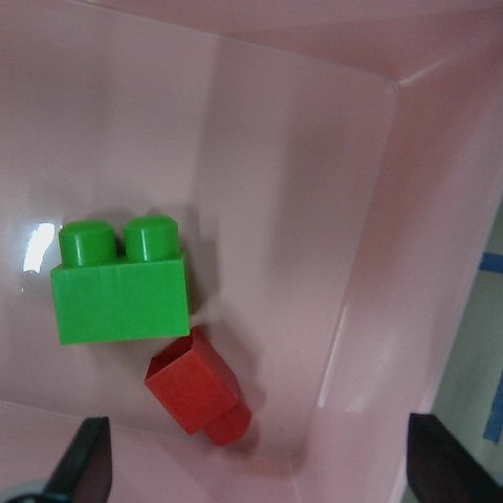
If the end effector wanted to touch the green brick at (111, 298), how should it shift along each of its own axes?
64 millimeters to the left, 27 millimeters up and 75 millimeters forward.
